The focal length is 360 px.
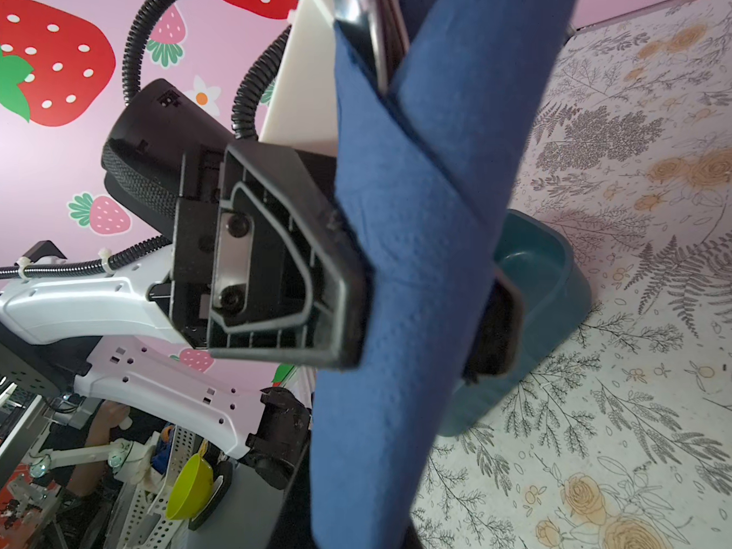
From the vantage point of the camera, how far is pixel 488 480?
35.6cm

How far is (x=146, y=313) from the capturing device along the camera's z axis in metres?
0.246

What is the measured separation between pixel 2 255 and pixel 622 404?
0.869 meters

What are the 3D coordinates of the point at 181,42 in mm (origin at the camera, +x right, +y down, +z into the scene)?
(-299, -351, 550)

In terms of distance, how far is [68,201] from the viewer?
1.888ft

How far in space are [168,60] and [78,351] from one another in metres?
0.450

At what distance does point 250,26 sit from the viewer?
570 mm

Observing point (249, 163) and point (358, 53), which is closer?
point (358, 53)

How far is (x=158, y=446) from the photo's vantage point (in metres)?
0.904

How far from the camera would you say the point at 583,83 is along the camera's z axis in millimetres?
565

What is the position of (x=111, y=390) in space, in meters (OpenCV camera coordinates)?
(-0.260, 0.110, 0.360)

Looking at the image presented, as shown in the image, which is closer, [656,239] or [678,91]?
[656,239]

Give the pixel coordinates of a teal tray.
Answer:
(542, 286)

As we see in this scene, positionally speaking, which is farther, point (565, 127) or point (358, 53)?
point (565, 127)

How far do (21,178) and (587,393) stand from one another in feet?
2.670

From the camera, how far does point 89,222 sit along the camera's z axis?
59.6 centimetres

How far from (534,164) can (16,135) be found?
0.800 meters

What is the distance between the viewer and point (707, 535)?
0.242 meters
